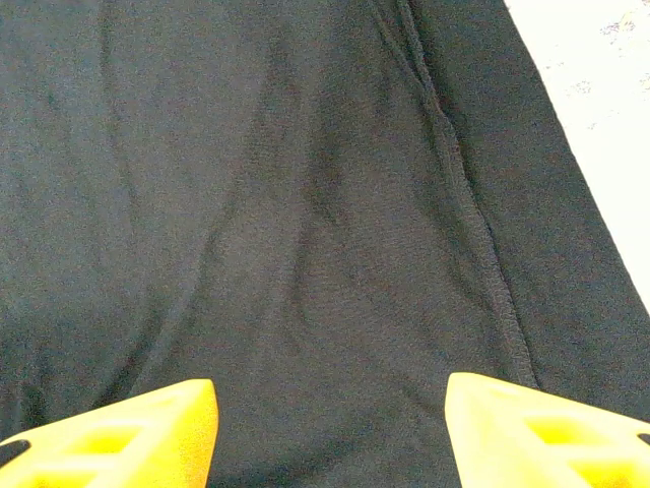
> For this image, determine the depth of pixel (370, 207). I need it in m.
0.186 m.
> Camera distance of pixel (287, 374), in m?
Depth: 0.215 m.
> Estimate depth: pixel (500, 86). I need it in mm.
That's 159 mm.
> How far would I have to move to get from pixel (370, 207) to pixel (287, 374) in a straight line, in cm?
approx 10.1 cm
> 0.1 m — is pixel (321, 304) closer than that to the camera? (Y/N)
N
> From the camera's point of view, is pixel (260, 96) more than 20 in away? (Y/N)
N
